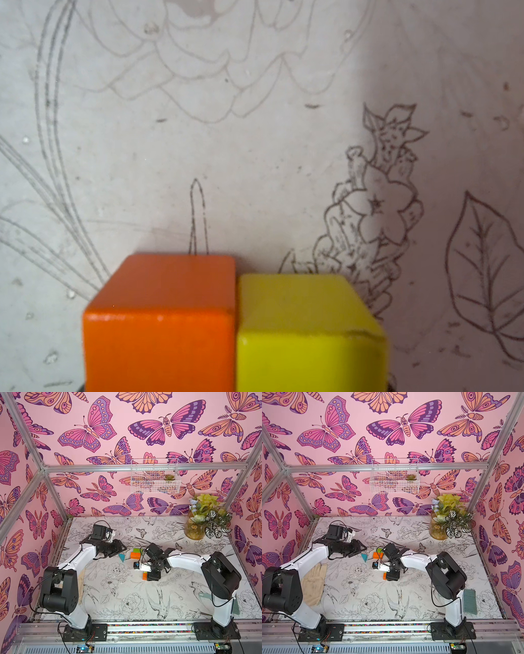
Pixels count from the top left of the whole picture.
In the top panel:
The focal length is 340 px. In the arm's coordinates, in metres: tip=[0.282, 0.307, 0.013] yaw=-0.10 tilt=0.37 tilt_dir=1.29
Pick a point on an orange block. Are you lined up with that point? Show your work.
Orange block: at (162, 372)
Where the gripper would land: (235, 375)
Offset right in the picture ≈ -0.017 m
Offset up in the picture ≈ 0.017 m
Picture right, in the arm's axes = (cos(yaw), sin(yaw)) = (cos(-0.10), sin(-0.10)) = (0.995, -0.100)
Picture up, in the arm's axes = (-sin(yaw), cos(yaw)) = (0.100, 0.995)
Move = offset right * picture right + offset up * picture up = -0.017 * (0.995, -0.100) + 0.017 * (0.100, 0.995) = (-0.015, 0.019) m
New position = tip + move = (0.282, 0.307) + (-0.015, 0.019) = (0.267, 0.326) m
Distance to move = sqrt((-0.015)^2 + 0.019^2) = 0.024 m
Lined up (within 0.02 m)? 0.024 >= 0.02, so no
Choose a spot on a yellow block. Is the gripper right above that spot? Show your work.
Yellow block: at (309, 383)
Where the gripper would land: (235, 375)
Offset right in the picture ≈ 0.013 m
Offset up in the picture ≈ 0.014 m, after correcting for the viewing angle (in raw pixels, the point is below the landing spot)
Picture right, in the arm's axes = (cos(yaw), sin(yaw)) = (cos(-0.10), sin(-0.10)) = (0.995, -0.100)
Picture up, in the arm's axes = (-sin(yaw), cos(yaw)) = (0.100, 0.995)
Move = offset right * picture right + offset up * picture up = 0.013 * (0.995, -0.100) + 0.014 * (0.100, 0.995) = (0.014, 0.013) m
New position = tip + move = (0.282, 0.307) + (0.014, 0.013) = (0.296, 0.320) m
Distance to move = sqrt(0.014^2 + 0.013^2) = 0.019 m
Lined up (within 0.02 m)? 0.019 < 0.02, so yes
